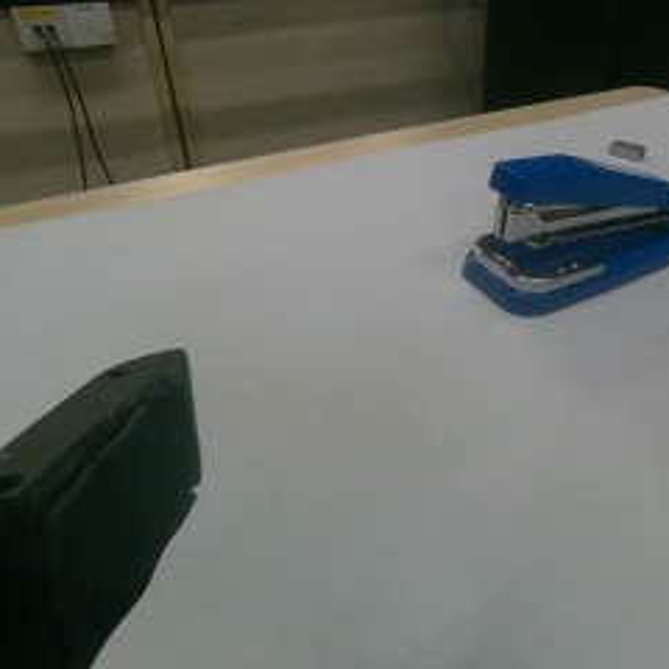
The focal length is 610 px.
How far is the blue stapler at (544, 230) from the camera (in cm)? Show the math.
True size: about 11.0 cm
Opposite edges: (467, 261), (667, 181)
Apparent size = sqrt((667 - 467)^2 + (261 - 181)^2) = 215 px
Distance = focal length * true size / apparent size = 610 * 11.0 / 215 = 31.2 cm
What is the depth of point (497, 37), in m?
1.45
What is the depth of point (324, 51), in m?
1.50
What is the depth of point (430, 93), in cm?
171.5
